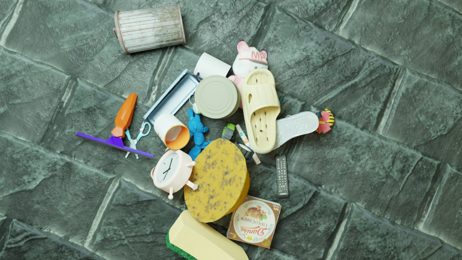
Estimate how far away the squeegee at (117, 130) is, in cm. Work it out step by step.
Opposite edges: (76, 133), (153, 156)
True size across the view ≈ 25.3 cm
Apparent size = √((153 - 76)² + (156 - 133)²) = 80 px
Focal length ≈ 330 px
Depth = focal length × true size / apparent size = 330 × 25.3 / 80 = 104.4 cm
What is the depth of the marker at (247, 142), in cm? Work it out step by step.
Opposite edges: (236, 124), (259, 163)
True size across the view ≈ 14.8 cm
Apparent size = √((259 - 236)² + (163 - 124)²) = 45 px
Depth = focal length × true size / apparent size = 330 × 14.8 / 45 = 108.5 cm
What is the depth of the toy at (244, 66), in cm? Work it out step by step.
Opposite edges: (252, 46), (239, 90)
True size across the view ≈ 14.7 cm
Apparent size = √((252 - 239)² + (90 - 46)²) = 46 px
Depth = focal length × true size / apparent size = 330 × 14.7 / 46 = 105.5 cm
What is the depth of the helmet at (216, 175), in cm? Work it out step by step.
Opposite edges: (216, 138), (216, 220)
True size across the view ≈ 25.0 cm
Apparent size = 220 - 138 = 82 px
Depth = focal length × true size / apparent size = 330 × 25.0 / 82 = 100.6 cm
